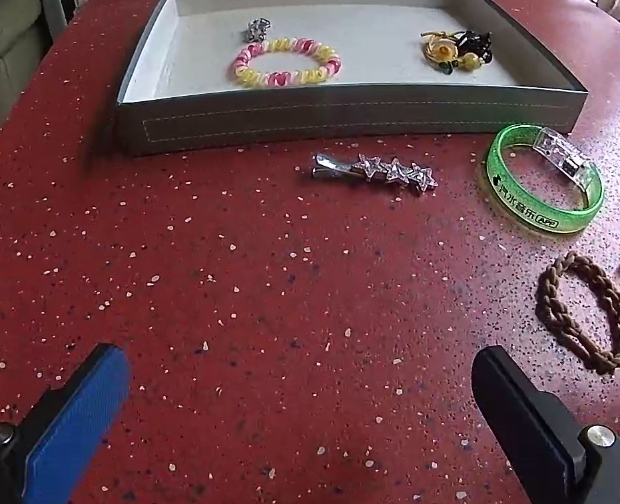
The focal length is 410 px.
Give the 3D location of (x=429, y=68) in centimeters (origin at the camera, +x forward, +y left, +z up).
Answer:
(26.5, -8.6, 13.0)

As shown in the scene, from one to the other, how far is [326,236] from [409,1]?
0.975ft

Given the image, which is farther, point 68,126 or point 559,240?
point 68,126

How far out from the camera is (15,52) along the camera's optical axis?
0.667 metres

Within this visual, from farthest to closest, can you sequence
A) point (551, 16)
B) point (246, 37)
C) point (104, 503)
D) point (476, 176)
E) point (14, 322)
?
point (551, 16) > point (246, 37) > point (476, 176) > point (14, 322) > point (104, 503)

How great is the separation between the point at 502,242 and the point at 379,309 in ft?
0.240

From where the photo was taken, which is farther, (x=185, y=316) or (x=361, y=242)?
(x=361, y=242)

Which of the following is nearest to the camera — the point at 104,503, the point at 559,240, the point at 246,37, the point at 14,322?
the point at 104,503

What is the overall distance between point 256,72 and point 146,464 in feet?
0.740

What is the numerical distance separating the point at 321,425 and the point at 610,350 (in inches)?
5.28

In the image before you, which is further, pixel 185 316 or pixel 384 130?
pixel 384 130

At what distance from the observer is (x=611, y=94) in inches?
11.03

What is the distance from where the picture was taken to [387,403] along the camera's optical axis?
0.141 m

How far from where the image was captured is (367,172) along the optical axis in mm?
195

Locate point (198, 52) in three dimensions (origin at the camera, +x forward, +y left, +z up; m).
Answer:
(0.277, 0.084, 0.150)

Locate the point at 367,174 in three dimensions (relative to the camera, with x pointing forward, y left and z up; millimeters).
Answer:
(195, -28, 37)

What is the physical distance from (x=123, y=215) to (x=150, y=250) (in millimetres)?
29

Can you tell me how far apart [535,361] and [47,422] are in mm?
168

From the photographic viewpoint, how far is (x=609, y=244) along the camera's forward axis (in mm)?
183

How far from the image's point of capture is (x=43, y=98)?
0.845 feet

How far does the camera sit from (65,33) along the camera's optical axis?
32.8cm

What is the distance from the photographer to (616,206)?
0.200 m

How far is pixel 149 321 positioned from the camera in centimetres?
15.8
